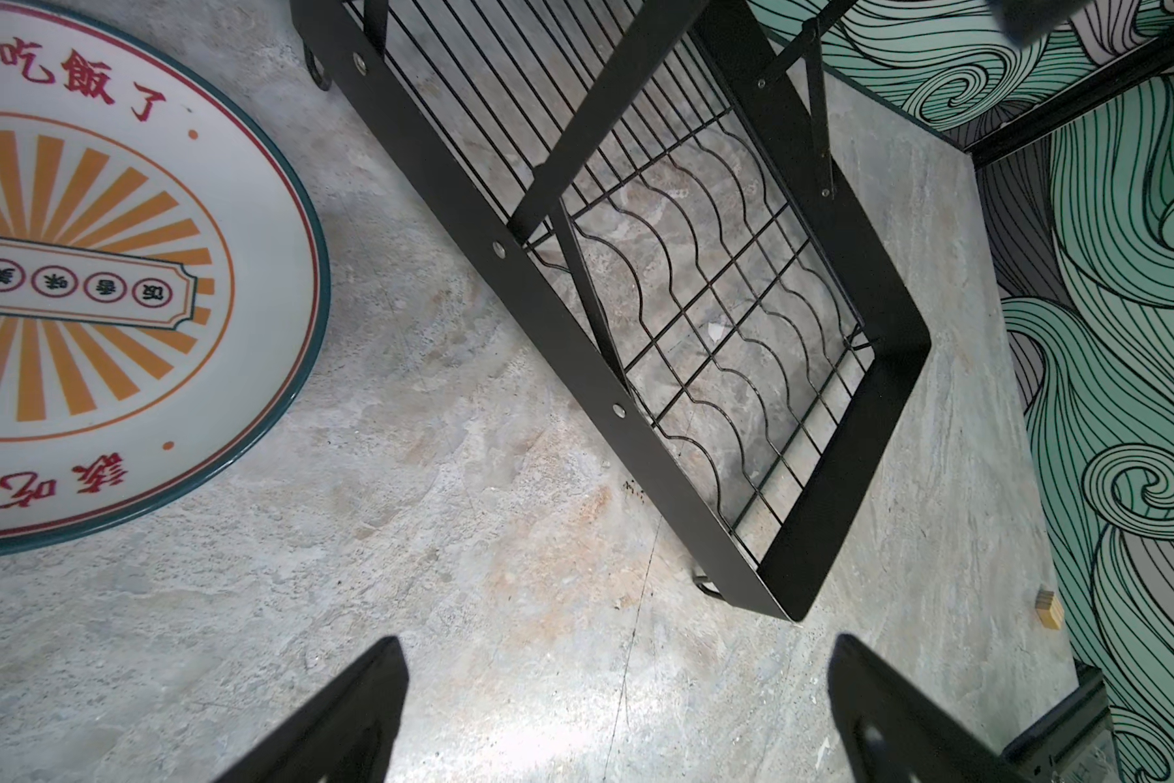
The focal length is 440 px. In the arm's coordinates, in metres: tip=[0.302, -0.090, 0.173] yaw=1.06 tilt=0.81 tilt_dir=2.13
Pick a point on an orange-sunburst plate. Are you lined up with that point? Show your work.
Orange-sunburst plate: pixel (135, 284)
Spot straight below the gripper: (473, 569)
Offset right in the picture ≈ -0.149 m
Offset up in the picture ≈ 0.118 m
Picture right, in the arm's axes = (cos(yaw), sin(yaw)) = (cos(1.06), sin(1.06)) = (0.489, 0.872)
Picture up, in the arm's axes = (-sin(yaw), cos(yaw)) = (-0.872, 0.489)
Move = offset right * picture right + offset up * picture up = -0.149 * (0.489, 0.872) + 0.118 * (-0.872, 0.489) = (-0.176, -0.072) m
Target = tip + move = (0.302, -0.090) + (-0.176, -0.072) = (0.126, -0.162) m
Distance to move = sqrt((-0.176)^2 + (-0.072)^2) = 0.190 m
Lined up (within 0.02 m)? 0.190 >= 0.02, so no
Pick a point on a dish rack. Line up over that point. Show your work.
Dish rack: pixel (555, 328)
Spot straight below the gripper: (473, 569)
Offset right in the picture ≈ 0.023 m
Offset up in the picture ≈ 0.113 m
Picture right, in the arm's axes = (cos(yaw), sin(yaw)) = (cos(1.06), sin(1.06)) = (0.489, 0.872)
Picture up, in the arm's axes = (-sin(yaw), cos(yaw)) = (-0.872, 0.489)
Move = offset right * picture right + offset up * picture up = 0.023 * (0.489, 0.872) + 0.113 * (-0.872, 0.489) = (-0.087, 0.075) m
Target = tip + move = (0.302, -0.090) + (-0.087, 0.075) = (0.215, -0.015) m
Distance to move = sqrt((-0.087)^2 + 0.075^2) = 0.115 m
Lined up already (within 0.02 m)? 0.115 >= 0.02, so no
